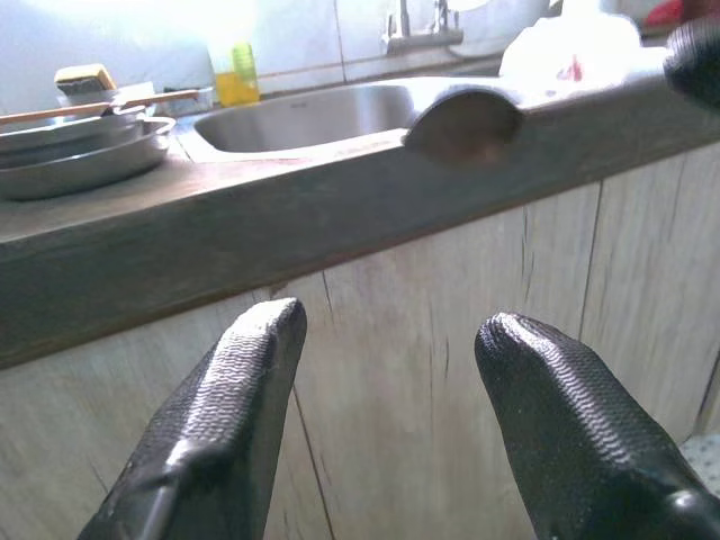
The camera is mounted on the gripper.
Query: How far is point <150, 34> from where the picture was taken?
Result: about 0.708 metres
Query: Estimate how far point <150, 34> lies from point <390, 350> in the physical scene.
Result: about 0.623 metres
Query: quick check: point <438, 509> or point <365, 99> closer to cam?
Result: point <438, 509>
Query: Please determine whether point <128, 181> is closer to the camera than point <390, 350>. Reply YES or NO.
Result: YES
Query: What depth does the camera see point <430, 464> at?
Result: about 0.565 metres
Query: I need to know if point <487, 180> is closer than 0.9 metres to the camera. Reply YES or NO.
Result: YES
